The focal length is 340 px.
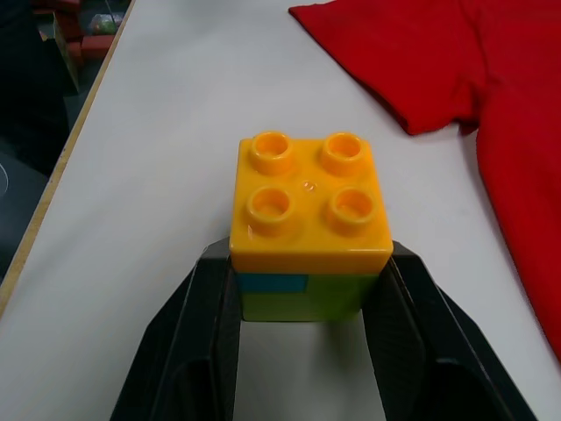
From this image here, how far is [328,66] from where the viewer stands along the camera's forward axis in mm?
189

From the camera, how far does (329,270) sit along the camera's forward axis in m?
0.074

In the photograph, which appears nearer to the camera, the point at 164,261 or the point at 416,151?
the point at 164,261

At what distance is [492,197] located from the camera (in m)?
0.131

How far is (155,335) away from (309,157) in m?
0.052

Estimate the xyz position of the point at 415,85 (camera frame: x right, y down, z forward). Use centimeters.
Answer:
(6.7, -6.1, 17.1)

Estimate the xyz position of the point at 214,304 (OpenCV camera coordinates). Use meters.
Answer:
(-0.012, 0.018, 0.063)

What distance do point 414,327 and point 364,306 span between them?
27 millimetres

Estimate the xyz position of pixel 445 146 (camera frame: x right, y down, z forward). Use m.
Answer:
(0.071, -0.026, 0.147)

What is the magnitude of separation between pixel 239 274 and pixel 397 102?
0.124m

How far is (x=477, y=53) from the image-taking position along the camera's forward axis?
19.7 cm

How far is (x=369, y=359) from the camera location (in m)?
0.091

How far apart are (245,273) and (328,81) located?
5.32 inches

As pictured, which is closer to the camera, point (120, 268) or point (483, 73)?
point (120, 268)

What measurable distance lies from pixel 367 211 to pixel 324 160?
1.7 cm

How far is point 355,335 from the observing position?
3.74 inches

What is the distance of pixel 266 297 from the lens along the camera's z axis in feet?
0.276

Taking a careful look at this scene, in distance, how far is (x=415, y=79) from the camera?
17.5cm

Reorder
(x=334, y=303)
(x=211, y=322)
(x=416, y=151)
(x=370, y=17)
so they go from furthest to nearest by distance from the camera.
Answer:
(x=370, y=17) → (x=416, y=151) → (x=334, y=303) → (x=211, y=322)

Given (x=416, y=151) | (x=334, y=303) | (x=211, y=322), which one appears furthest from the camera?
(x=416, y=151)

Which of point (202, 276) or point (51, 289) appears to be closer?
point (202, 276)

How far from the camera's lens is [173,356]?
0.185ft
